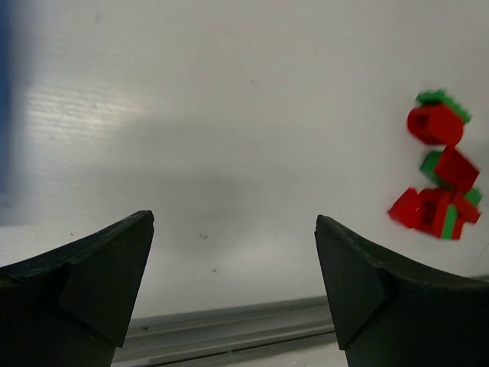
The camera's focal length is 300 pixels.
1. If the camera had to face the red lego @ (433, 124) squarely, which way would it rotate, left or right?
Right.
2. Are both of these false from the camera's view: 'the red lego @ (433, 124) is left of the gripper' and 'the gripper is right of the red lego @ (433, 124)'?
Yes.
